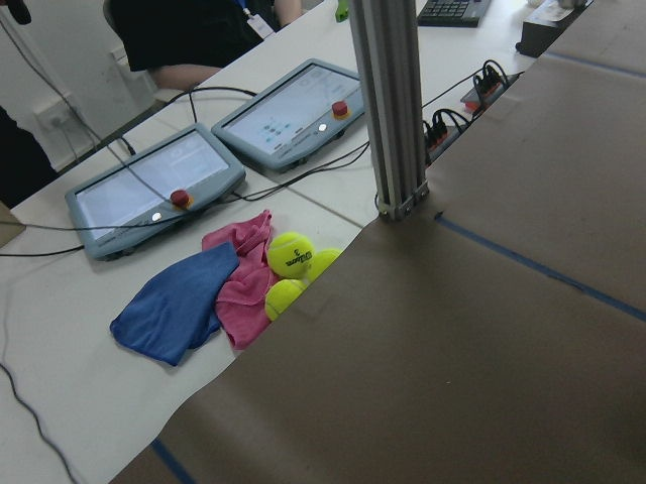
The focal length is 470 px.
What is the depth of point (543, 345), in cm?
45.4
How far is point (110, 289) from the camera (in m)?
0.743
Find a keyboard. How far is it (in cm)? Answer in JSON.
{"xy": [462, 19], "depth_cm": 105.2}
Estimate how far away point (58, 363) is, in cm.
66.8
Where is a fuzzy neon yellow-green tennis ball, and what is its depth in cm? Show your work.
Location: (290, 252)
Edge pixels: (281, 275), (297, 233)
Span in the image = √((297 - 281)² + (275 - 233)²) = 45 px
Real span ≈ 6.5 cm
Depth = focal length × real span / span in the image = 470 × 6.5 / 45 = 67.9 cm
